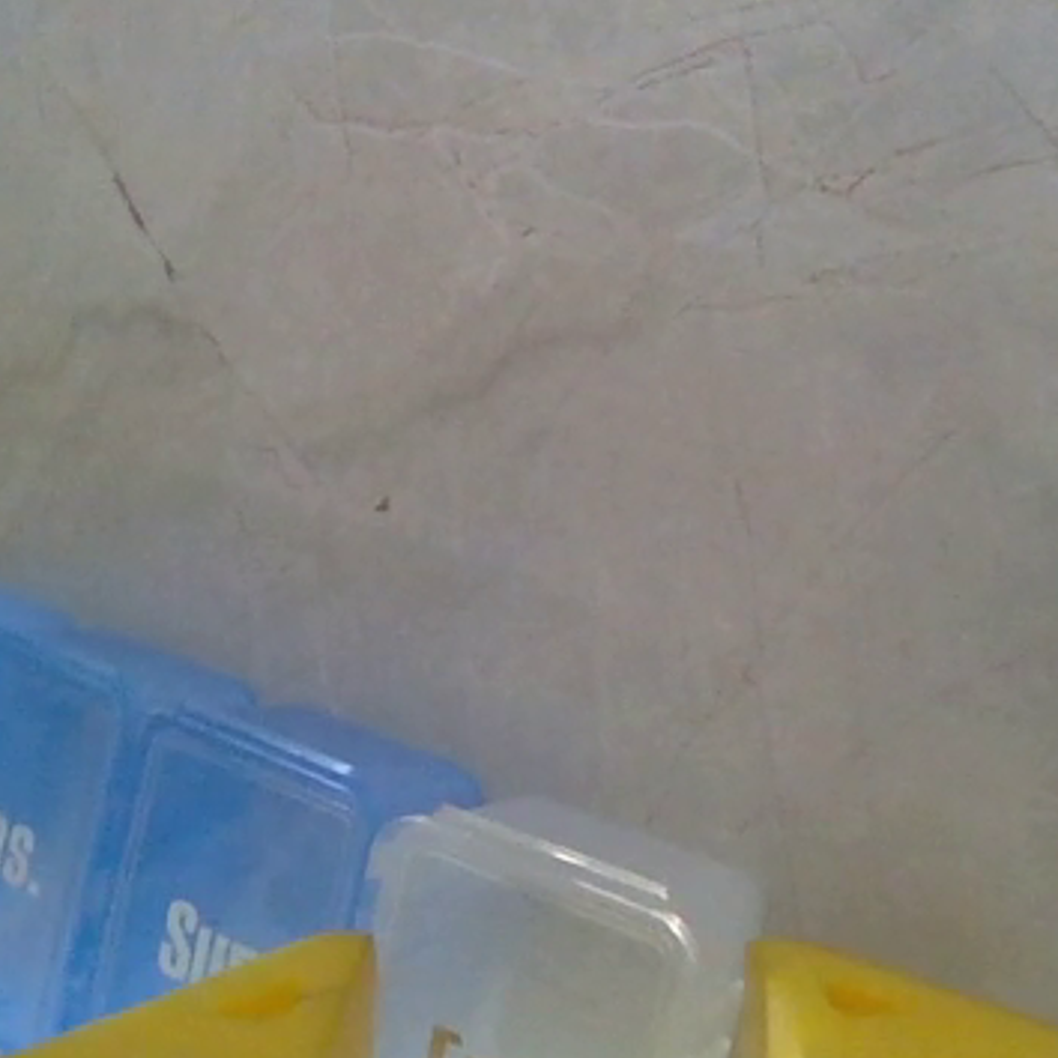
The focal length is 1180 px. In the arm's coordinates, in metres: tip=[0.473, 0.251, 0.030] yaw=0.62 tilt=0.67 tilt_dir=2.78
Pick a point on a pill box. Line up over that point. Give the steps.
Pill box: at (58, 820)
Spot straight below the gripper: (562, 1003)
Offset right in the image ≈ -0.060 m
Offset up in the image ≈ 0.010 m
Image right, in the arm's axes = (cos(yaw), sin(yaw)) = (cos(0.62), sin(0.62)) = (0.814, 0.581)
Image up, in the arm's axes = (-sin(yaw), cos(yaw)) = (-0.581, 0.814)
Move = offset right × image right + offset up × image up = -0.060 × (0.814, 0.581) + 0.010 × (-0.581, 0.814) = (-0.055, -0.027) m
Target = tip + move = (0.473, 0.251) + (-0.055, -0.027) = (0.418, 0.224) m
Distance to move = √((-0.055)² + (-0.027)²) = 0.061 m
Already lined up (within 0.02 m)? 0.061 ≥ 0.02, so no
